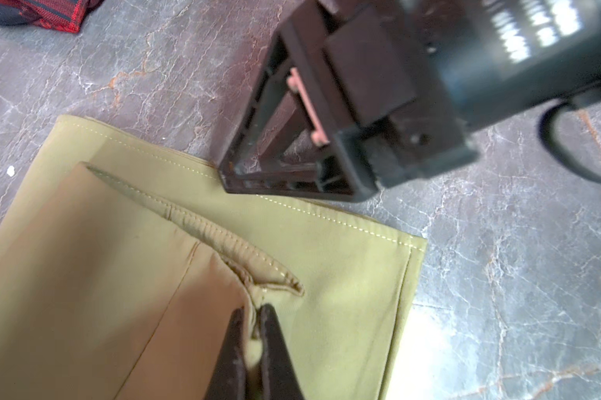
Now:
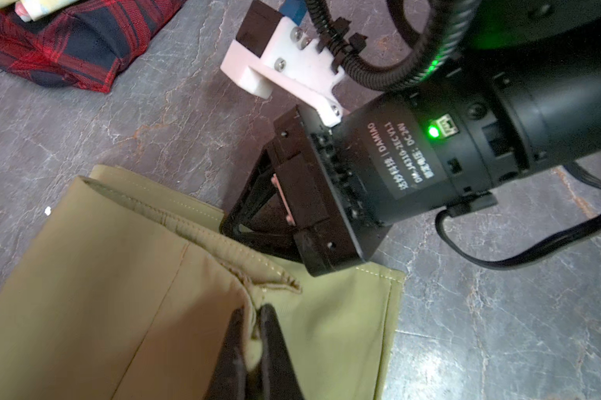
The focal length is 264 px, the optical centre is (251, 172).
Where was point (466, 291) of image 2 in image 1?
[485, 259]
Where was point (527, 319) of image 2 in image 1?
[549, 288]
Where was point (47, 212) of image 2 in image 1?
[10, 172]
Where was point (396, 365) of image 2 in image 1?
[408, 336]
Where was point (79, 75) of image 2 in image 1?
[39, 8]
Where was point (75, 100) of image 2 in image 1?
[39, 41]
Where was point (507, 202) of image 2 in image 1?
[534, 163]
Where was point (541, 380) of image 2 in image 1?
[561, 351]
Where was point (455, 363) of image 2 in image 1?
[470, 335]
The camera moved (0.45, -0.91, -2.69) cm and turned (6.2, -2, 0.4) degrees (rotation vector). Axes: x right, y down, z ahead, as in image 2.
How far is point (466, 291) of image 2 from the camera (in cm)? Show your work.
Match in image 1: (485, 259)
Lens distortion: small, but non-square pixels can throw off triangulation
Depth ≈ 17.3 cm
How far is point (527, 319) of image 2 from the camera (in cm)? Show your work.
Match in image 1: (549, 288)
Lens distortion: small, but non-square pixels can throw off triangulation
Depth ≈ 16.5 cm
